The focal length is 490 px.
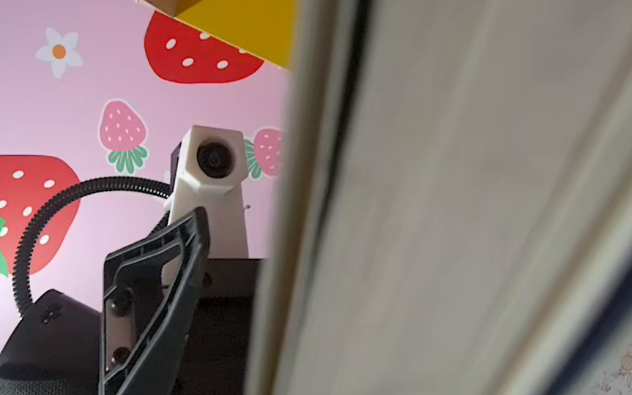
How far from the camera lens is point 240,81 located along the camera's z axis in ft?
2.238

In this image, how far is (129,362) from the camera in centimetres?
18.0

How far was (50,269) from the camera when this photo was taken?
71.2 cm

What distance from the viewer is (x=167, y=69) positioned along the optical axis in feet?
2.220

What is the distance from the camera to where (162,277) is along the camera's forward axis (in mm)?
205

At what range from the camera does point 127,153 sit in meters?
0.691

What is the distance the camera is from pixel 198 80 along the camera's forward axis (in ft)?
2.232

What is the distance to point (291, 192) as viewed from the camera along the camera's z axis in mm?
61

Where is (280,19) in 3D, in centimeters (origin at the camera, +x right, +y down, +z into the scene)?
(-2.0, -9.3, 26.8)

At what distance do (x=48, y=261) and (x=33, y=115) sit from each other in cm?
19.5

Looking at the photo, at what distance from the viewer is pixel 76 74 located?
0.674 m

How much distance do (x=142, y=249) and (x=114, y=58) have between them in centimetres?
55.6

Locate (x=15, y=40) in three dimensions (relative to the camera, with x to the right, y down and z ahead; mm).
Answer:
(-416, -204, 665)

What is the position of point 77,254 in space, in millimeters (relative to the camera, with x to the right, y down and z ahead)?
(-343, 75, 710)
